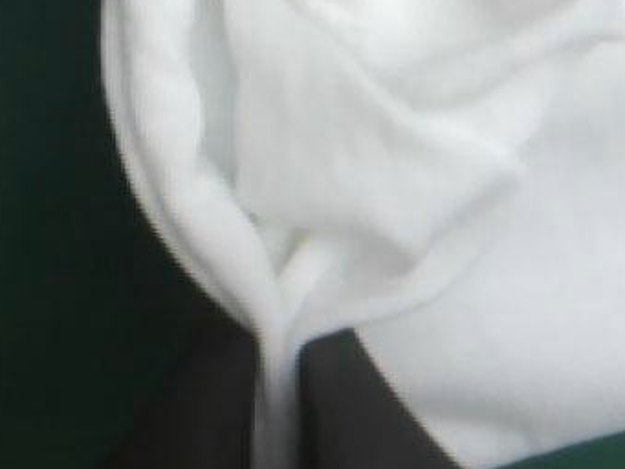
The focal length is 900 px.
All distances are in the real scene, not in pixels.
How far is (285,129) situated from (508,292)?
1.77 inches

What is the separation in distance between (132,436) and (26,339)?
7.3 cm

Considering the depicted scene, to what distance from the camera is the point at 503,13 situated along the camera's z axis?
0.421 ft

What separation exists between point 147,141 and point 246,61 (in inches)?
0.71

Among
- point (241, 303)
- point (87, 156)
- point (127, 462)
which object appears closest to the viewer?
point (127, 462)

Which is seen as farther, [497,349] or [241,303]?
[497,349]

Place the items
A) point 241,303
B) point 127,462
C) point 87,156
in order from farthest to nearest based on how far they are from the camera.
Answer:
point 87,156 → point 241,303 → point 127,462

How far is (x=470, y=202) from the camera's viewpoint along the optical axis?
134 millimetres

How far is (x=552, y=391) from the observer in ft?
0.48

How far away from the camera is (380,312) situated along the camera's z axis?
0.13 meters

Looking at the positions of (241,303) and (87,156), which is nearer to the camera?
(241,303)

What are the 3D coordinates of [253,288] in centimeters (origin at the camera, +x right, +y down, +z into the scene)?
(-0.7, 0.7, 11.3)

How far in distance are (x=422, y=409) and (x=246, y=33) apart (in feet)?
0.21

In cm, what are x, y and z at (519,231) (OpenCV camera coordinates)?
(3.2, -0.1, 14.3)

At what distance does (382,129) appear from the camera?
0.13 meters

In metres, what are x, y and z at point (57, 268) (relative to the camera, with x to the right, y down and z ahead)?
(-0.041, 0.005, 0.147)

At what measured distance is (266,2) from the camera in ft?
0.41

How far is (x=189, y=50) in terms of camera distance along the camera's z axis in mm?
124

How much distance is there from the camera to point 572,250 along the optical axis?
0.15 m

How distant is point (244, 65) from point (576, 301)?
6.5 cm

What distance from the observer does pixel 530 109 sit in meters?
0.13

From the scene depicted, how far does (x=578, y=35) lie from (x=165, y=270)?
0.07 m
